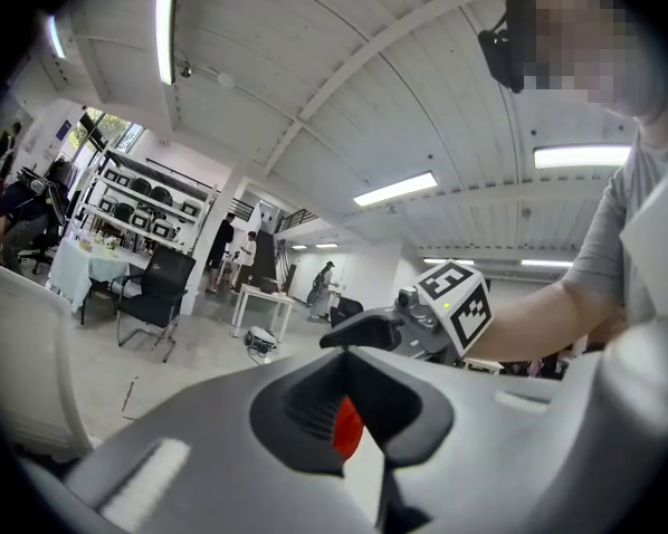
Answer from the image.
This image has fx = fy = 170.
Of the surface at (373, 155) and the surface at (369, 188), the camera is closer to the surface at (373, 155).
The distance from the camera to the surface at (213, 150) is 229 centimeters.
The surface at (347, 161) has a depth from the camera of 216 centimeters.
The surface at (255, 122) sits 179 centimeters from the camera.
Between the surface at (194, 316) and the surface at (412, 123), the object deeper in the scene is the surface at (194, 316).
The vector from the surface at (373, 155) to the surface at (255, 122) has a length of 171 centimeters.
